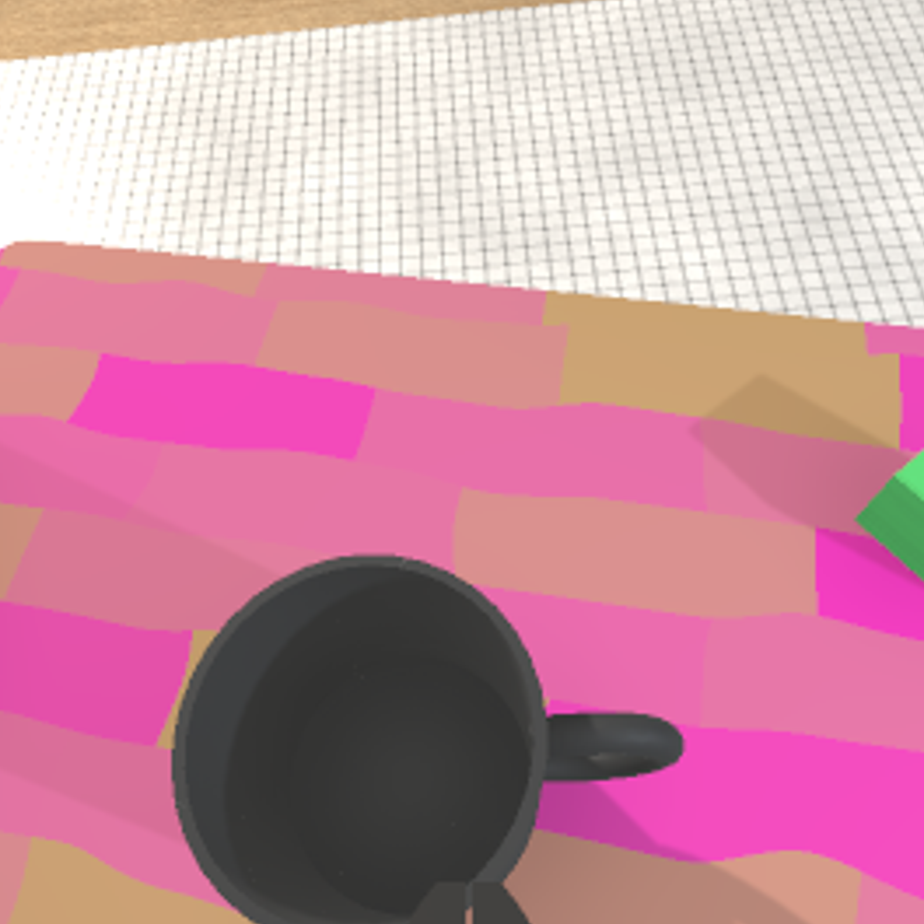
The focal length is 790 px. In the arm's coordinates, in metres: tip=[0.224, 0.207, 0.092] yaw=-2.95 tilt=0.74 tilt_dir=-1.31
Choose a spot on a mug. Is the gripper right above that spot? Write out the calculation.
Mug: pixel (376, 750)
Spot straight below the gripper: (479, 891)
Gap right in the image ≈ -0.039 m
Gap up in the image ≈ 0.040 m
Image right, in the arm's axes = (cos(yaw), sin(yaw)) = (cos(-2.95), sin(-2.95)) = (-0.982, -0.190)
Image up, in the arm's axes = (-sin(yaw), cos(yaw)) = (0.190, -0.982)
Move = gap right × image right + gap up × image up = -0.039 × (-0.982, -0.190) + 0.040 × (0.190, -0.982) = (0.046, -0.032) m
Goal = tip + move = (0.224, 0.207) + (0.046, -0.032) = (0.270, 0.175) m
Length of the move = √(0.046² + (-0.032)²) = 0.056 m
Lined up (within 0.02 m)? 0.056 ≥ 0.02, so no
